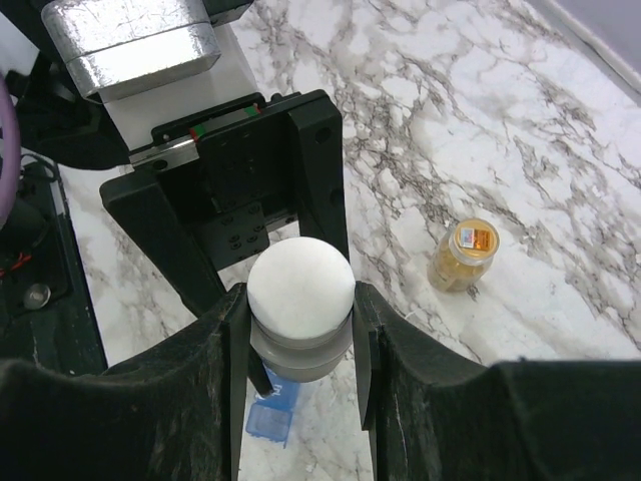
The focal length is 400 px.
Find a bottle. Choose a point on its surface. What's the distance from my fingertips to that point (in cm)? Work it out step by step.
Where the fingertips would meet: pixel (304, 290), depth ≈ 14.9 cm
Bottle: pixel (462, 260), depth ≈ 34.1 cm
Forward = object depth - fingertip depth = 34.1 - 14.9 = 19.2 cm
Right of the fingertips ≈ 12.8 cm
Down from the fingertips ≈ -0.3 cm
Total distance = sqrt(forward^2 + right^2 + down^2) = sqrt(19.2^2 + 12.8^2 + (-0.3)^2) = 23.1 cm
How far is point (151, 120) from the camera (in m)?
0.16
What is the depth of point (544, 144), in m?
0.48
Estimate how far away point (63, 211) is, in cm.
48.3
